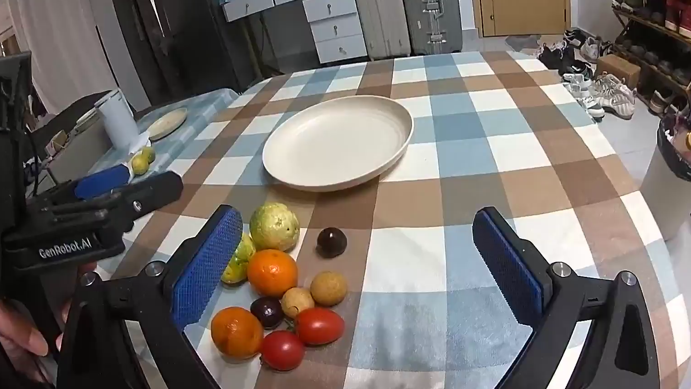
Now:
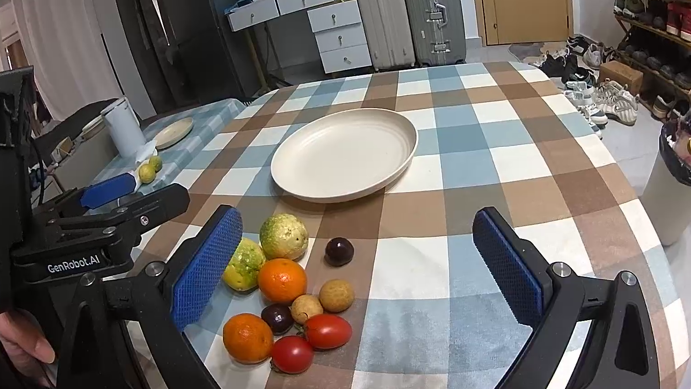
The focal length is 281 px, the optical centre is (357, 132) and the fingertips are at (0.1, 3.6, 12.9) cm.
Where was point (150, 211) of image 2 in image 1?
[143, 197]
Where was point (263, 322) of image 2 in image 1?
[252, 316]
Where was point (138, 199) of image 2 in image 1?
[131, 186]
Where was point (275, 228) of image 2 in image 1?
[265, 218]
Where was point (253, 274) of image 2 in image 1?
[242, 266]
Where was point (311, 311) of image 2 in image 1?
[302, 305]
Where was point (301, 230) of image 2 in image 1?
[292, 220]
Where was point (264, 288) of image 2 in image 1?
[253, 280]
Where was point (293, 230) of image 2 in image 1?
[284, 220]
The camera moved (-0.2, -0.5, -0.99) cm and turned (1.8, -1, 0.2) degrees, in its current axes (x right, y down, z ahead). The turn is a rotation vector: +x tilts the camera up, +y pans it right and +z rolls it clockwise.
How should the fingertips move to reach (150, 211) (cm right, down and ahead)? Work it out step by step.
In image 1: (143, 197)
Lens distortion: too large to triangulate
Estimated depth ≈ 11.9 cm
Right of the camera ≈ -11.4 cm
Down from the camera ≈ 4.3 cm
Offset = (right, down, depth) − fingertips = (-11.4, 4.3, 11.9) − (0.1, 3.6, 12.9) = (-11.5, 0.7, -1.0) cm
Would the fingertips close on that exact spot? no
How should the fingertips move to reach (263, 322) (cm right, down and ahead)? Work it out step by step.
In image 1: (252, 316)
Lens distortion: too large to triangulate
Estimated depth ≈ 17.2 cm
Right of the camera ≈ -7.3 cm
Down from the camera ≈ 14.7 cm
Offset = (right, down, depth) − fingertips = (-7.3, 14.7, 17.2) − (0.1, 3.6, 12.9) = (-7.4, 11.1, 4.3) cm
Would the fingertips close on that exact spot? no
